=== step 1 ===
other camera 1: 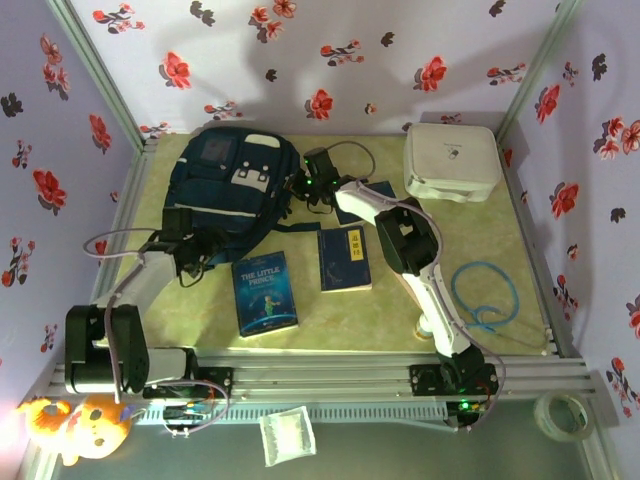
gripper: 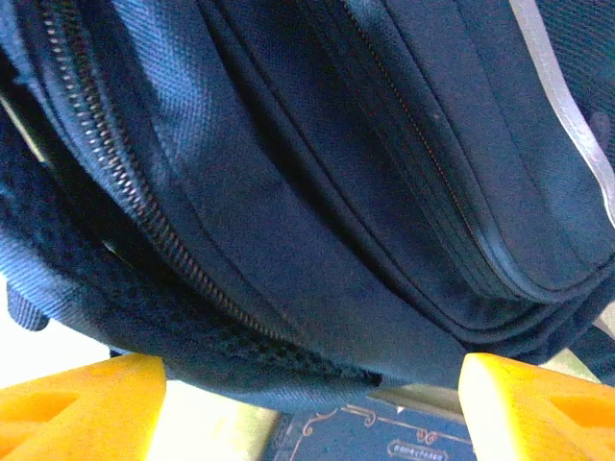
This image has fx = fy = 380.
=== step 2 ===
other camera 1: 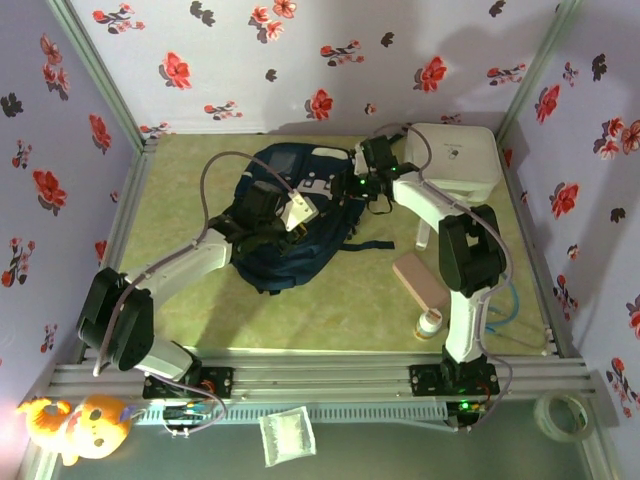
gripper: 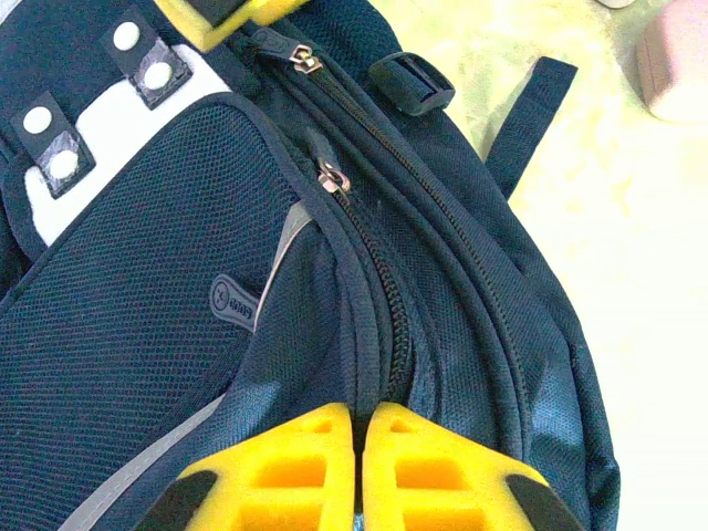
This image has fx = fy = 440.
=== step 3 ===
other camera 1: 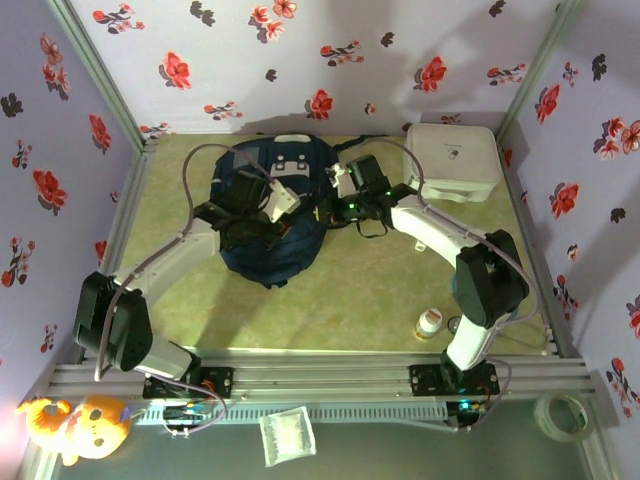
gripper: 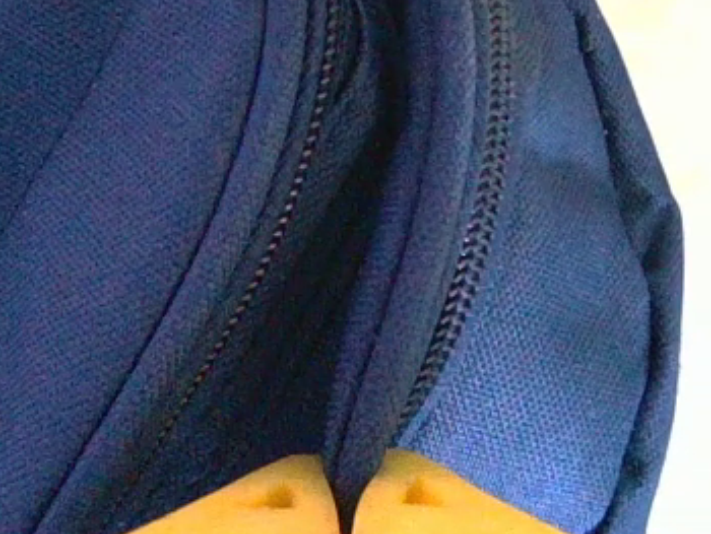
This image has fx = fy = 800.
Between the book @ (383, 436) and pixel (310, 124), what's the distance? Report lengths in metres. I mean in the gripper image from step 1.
The segment joining the book @ (383, 436) and pixel (310, 124) has a length of 0.142m.

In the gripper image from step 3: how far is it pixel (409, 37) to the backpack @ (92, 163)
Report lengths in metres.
The vector from pixel (409, 37) to the backpack @ (92, 163) has a length of 0.044m.

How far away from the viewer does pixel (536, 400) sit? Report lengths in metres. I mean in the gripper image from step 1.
Measured from the camera, pixel (536, 400) is 0.067m away.

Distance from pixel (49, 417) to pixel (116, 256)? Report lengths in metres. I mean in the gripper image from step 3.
Measured point to point, pixel (116, 256) and pixel (49, 417) are 0.021m apart.

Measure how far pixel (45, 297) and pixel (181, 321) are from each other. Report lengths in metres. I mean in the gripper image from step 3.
The straight-line distance between pixel (45, 297) and pixel (181, 321) is 0.019m.

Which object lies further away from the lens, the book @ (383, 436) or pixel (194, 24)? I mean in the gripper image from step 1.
As for the book @ (383, 436) and pixel (194, 24), the farther away is the book @ (383, 436).

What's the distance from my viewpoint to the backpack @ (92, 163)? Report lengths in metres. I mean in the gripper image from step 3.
The picture puts the backpack @ (92, 163) at a depth of 0.101m.

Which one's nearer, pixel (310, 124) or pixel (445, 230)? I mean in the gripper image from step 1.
Of pixel (445, 230) and pixel (310, 124), the one nearer the lens is pixel (310, 124).

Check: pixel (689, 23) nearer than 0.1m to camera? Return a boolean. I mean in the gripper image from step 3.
False

